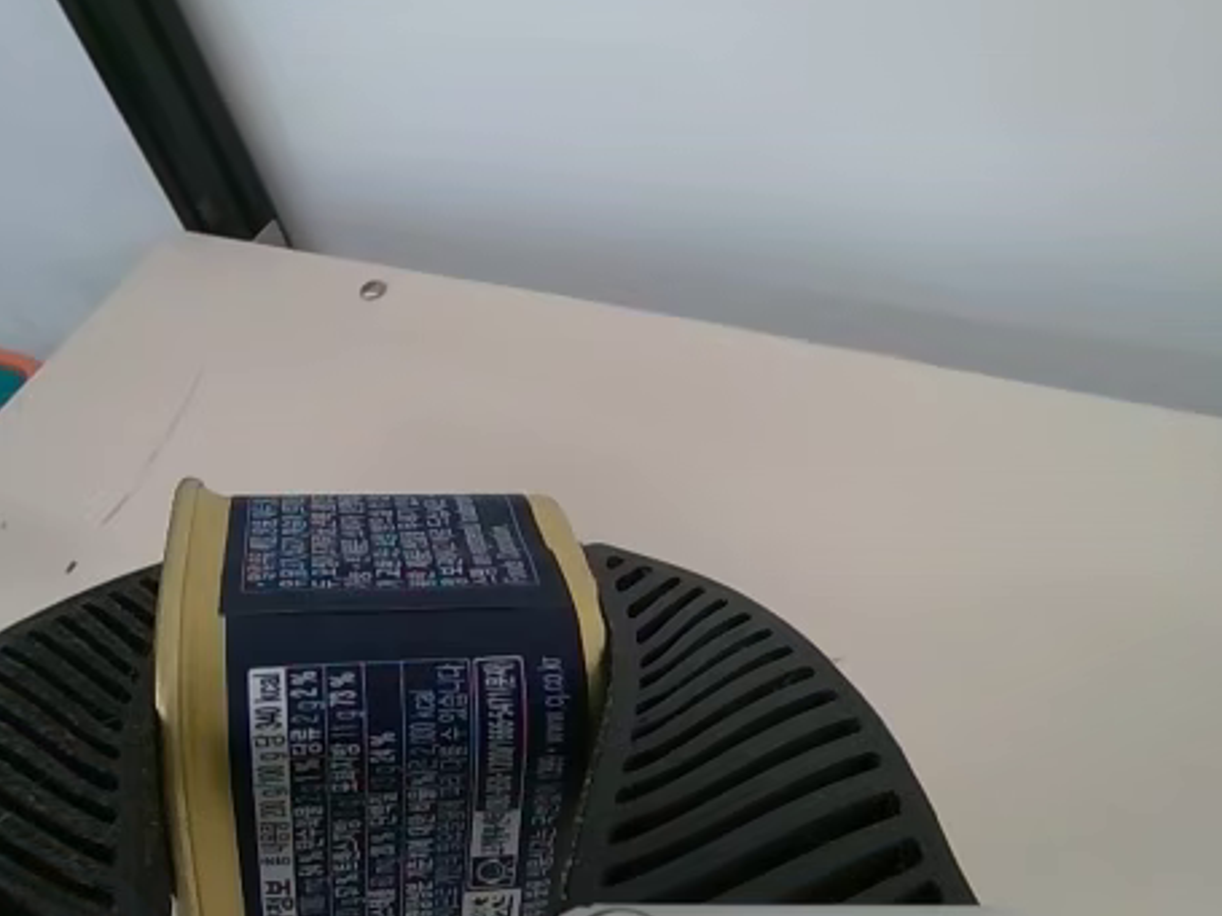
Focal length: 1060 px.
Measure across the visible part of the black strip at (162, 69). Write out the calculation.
Actual size ~ 5.3 cm
Endpoints: (114, 97), (199, 50)
Apparent size = sqrt((199 - 114)**2 + (97 - 50)**2) = 97 px
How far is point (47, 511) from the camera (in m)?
0.521
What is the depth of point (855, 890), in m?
0.078
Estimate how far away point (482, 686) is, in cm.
10.3
